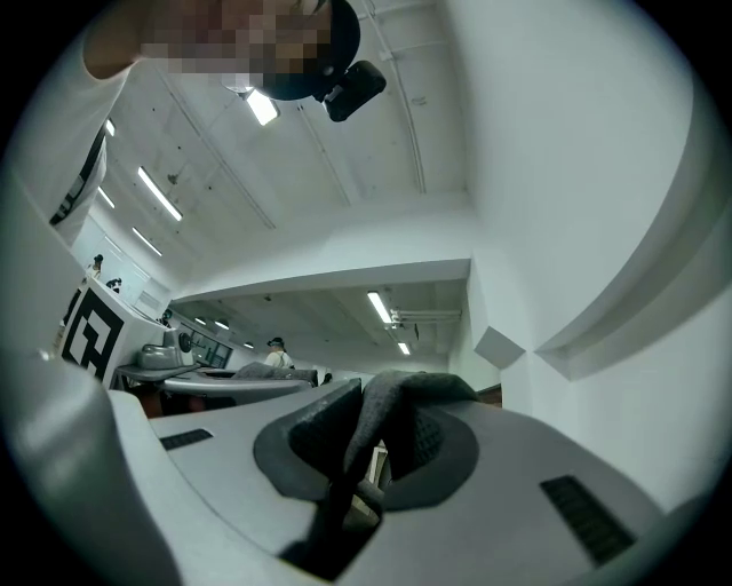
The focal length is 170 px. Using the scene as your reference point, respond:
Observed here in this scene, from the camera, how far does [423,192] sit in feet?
6.03

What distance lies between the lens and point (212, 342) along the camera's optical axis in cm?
503.2

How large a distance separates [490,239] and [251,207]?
370.0 cm

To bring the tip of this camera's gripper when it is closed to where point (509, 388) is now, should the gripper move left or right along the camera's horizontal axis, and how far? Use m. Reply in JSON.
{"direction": "right", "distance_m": 0.781}

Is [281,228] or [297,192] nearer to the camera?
[297,192]

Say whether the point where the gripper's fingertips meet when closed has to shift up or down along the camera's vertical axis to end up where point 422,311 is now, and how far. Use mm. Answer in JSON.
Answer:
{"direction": "down", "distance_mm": 335}

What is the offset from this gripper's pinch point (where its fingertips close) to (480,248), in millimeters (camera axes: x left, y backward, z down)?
(-761, -896, -341)

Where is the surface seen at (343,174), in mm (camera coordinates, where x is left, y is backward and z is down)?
(296, -1949, -1511)

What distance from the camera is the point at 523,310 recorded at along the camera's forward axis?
67.3 cm

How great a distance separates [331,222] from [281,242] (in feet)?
2.90

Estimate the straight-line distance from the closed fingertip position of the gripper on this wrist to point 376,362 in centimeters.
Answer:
626.0

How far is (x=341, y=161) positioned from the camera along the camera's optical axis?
182.9 cm

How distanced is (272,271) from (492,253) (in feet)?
7.34

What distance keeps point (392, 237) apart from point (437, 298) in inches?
87.26

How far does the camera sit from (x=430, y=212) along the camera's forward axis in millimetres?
1590

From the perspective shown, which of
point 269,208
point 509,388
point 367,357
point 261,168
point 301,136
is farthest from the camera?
point 367,357

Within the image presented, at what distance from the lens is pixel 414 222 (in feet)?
5.16

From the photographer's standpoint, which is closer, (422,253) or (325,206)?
(422,253)

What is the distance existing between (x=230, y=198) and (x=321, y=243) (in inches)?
99.92

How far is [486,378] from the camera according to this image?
1318 millimetres

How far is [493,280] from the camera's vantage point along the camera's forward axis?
0.84m

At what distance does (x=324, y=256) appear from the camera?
68.96 inches

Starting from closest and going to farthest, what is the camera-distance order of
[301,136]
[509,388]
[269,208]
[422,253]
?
[509,388] → [422,253] → [301,136] → [269,208]

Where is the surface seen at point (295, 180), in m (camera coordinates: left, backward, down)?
(1.065, -2.210, -1.680)

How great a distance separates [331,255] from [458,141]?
1.80 m

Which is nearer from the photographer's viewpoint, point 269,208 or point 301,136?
point 301,136

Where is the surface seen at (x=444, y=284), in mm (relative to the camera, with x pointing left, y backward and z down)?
(-1395, -2948, -145)
